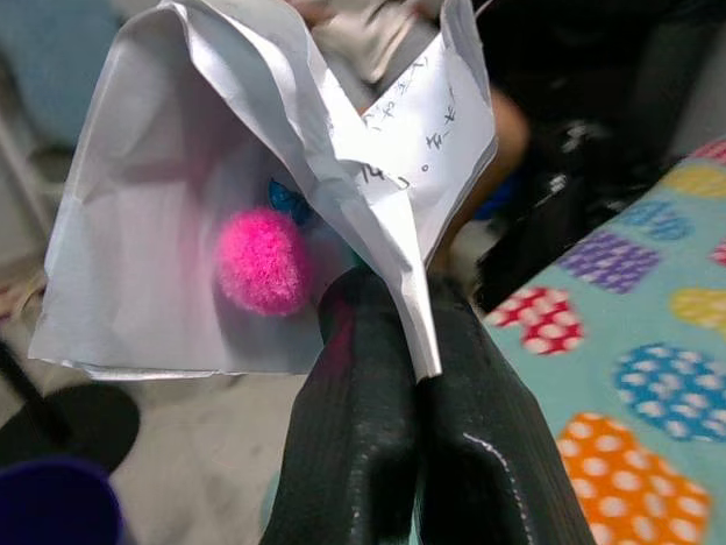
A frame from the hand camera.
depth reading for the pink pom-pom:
10.2 cm.
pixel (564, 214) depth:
95.2 cm.
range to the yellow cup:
Not in the image.
